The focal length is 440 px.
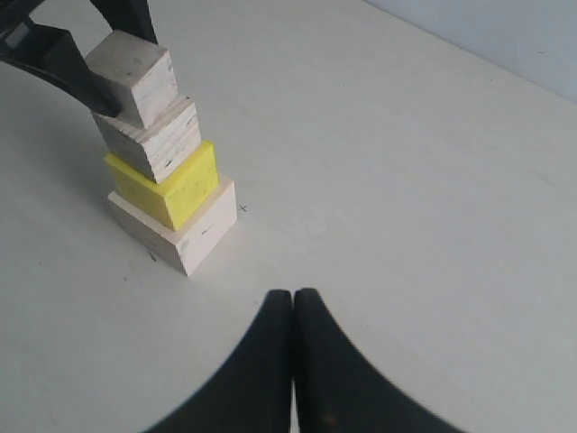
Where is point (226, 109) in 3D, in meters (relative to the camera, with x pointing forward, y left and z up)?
(0.560, 0.076, 0.113)

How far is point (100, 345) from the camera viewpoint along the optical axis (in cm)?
41.4

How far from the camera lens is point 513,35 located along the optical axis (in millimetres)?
585

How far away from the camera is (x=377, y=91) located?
1.936 ft

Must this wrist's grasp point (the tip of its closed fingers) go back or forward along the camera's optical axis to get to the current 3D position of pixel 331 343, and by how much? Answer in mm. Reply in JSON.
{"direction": "back", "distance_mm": 33}

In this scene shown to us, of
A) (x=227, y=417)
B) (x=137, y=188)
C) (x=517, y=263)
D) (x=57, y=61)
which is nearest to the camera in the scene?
(x=227, y=417)

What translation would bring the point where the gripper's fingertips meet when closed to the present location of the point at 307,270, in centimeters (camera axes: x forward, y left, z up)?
(33.9, -2.0, -3.9)

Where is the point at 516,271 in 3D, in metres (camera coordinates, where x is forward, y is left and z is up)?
(0.471, -0.241, -0.075)

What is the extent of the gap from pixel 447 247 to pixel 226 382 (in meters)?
0.45

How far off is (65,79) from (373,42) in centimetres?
48.9

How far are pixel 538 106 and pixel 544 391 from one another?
36.2 centimetres

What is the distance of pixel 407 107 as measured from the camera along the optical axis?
57.9 centimetres

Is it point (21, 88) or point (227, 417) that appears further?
point (21, 88)

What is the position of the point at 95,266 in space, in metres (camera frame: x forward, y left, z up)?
(0.450, 0.193, -0.067)

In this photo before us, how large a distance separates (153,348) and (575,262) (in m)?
0.44

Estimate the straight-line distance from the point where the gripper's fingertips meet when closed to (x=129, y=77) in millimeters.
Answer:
207

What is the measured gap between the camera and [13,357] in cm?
40.5

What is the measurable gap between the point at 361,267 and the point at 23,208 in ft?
1.19

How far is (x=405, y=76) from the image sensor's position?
0.61 metres

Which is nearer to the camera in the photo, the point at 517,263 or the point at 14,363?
the point at 14,363

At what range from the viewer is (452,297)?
0.45m

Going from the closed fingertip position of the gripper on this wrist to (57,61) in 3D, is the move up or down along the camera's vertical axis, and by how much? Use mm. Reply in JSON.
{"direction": "up", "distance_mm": 105}

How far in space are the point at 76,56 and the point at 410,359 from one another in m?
0.37

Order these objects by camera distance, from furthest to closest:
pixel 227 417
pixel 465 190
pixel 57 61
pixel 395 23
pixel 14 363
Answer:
pixel 395 23 → pixel 465 190 → pixel 14 363 → pixel 57 61 → pixel 227 417

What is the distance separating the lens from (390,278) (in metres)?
0.46

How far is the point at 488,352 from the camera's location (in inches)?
16.79

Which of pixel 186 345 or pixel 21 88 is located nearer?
pixel 186 345
